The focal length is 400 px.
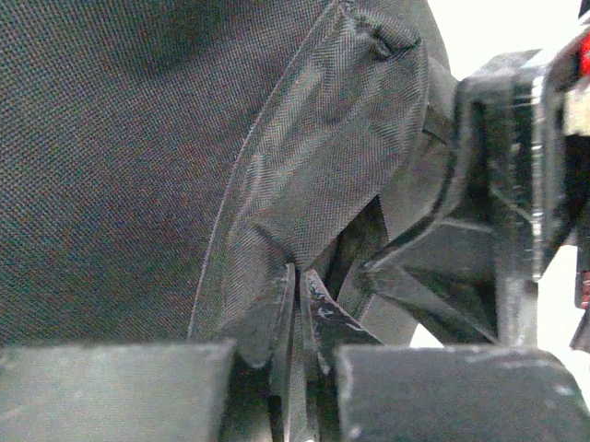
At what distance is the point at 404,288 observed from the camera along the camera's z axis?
156 mm

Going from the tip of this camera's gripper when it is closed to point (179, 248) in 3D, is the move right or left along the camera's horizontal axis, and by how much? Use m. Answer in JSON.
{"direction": "left", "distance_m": 0.044}

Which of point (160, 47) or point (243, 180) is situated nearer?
point (160, 47)

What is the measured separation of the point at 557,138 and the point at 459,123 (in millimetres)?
20

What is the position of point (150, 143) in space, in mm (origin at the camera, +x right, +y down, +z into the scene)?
(-47, -25, 131)

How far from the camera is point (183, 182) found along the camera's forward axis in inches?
5.62

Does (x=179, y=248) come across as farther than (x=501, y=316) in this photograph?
Yes

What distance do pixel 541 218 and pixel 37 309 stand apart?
0.459 ft

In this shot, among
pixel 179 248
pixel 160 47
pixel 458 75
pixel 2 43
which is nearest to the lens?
pixel 2 43

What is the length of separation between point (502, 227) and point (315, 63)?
9.5 cm

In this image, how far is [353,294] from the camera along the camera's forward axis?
18.6 centimetres

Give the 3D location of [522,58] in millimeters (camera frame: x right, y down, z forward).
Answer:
(48, -34, 82)

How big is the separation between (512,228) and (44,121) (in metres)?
0.123

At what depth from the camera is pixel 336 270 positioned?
0.593ft

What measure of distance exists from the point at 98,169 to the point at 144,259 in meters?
0.035

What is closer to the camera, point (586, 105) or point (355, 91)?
point (586, 105)

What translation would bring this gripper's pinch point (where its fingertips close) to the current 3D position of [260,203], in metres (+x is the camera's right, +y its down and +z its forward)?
(-0.015, -0.027, 0.011)

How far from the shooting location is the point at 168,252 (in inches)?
5.73

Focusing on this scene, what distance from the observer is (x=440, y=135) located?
0.530 feet

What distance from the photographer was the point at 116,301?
0.449 feet

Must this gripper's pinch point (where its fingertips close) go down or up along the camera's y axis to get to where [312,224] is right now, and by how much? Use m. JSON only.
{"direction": "up", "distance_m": 0.019}

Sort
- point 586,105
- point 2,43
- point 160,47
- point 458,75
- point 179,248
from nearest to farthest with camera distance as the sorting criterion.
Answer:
1. point 586,105
2. point 2,43
3. point 160,47
4. point 179,248
5. point 458,75

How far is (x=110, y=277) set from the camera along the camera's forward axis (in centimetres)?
13.3

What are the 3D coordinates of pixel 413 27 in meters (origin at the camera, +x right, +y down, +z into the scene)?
(0.045, -0.074, 0.150)

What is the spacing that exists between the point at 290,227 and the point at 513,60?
0.300 ft

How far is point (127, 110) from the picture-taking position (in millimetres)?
122

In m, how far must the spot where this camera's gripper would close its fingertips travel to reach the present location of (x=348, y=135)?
0.058
